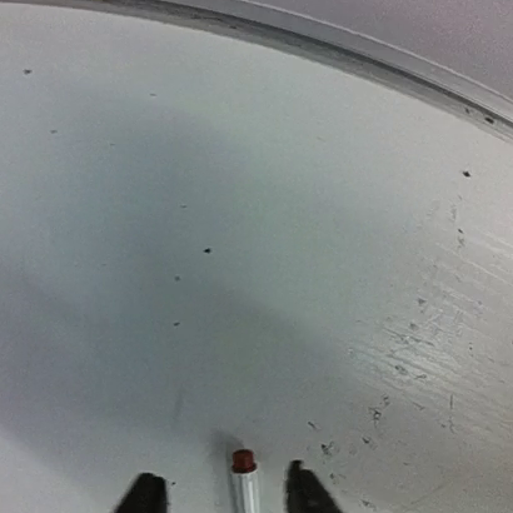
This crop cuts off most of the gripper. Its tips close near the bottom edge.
side offset from the fingertips to the white marker at (245, 468) (cm) ... 0.8 to the right
